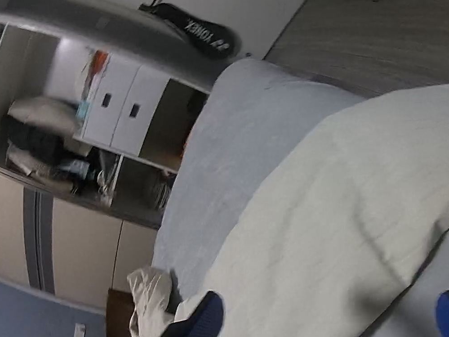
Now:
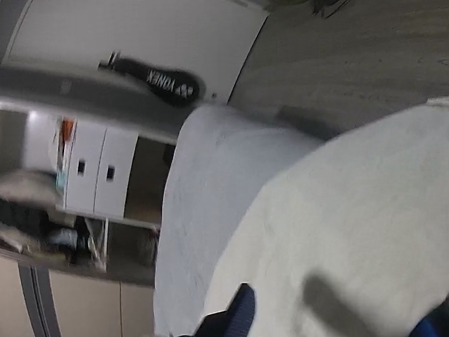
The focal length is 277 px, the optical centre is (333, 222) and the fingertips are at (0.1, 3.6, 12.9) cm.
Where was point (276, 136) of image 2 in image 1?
[326, 88]
